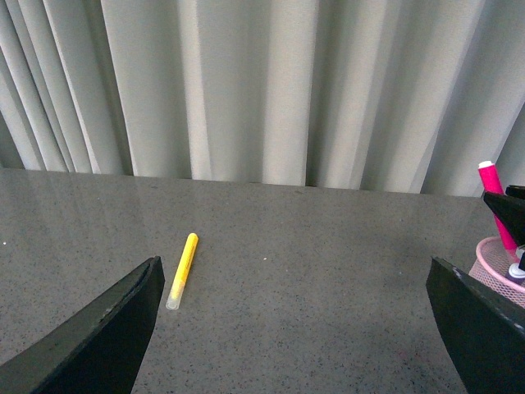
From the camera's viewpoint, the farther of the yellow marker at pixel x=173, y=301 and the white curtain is the white curtain.
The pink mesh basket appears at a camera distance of 377 mm.
